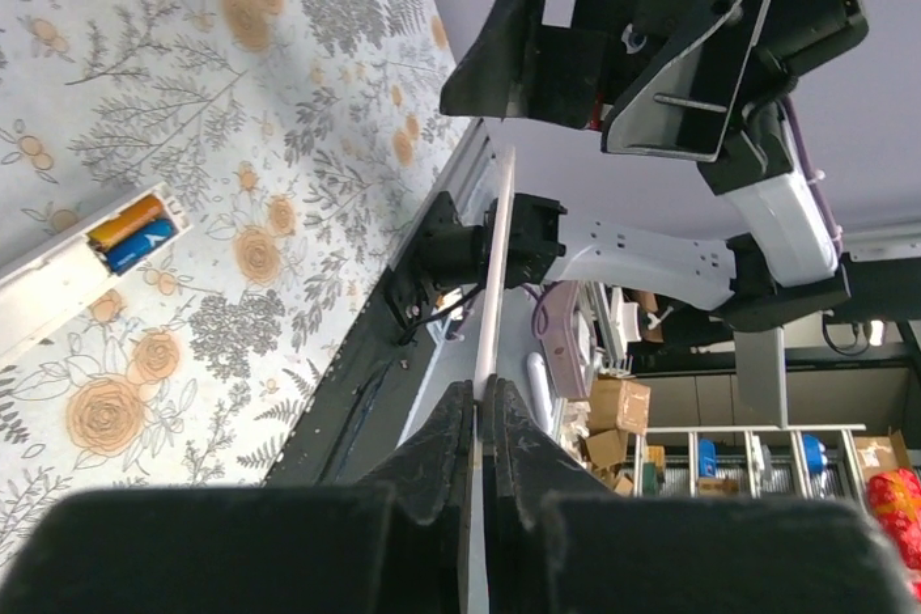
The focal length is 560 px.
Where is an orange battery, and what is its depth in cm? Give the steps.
Location: (114, 229)
Edge pixels: (94, 243), (161, 202)
Apparent size = √((161 - 94)² + (243 - 202)²) = 79 px
True size ≈ 4.2 cm
Distance from the camera = focal length · true size / apparent size = 560 · 4.2 / 79 = 29.8 cm
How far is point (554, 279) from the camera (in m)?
0.570
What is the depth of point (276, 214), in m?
0.416
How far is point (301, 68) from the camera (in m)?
0.456
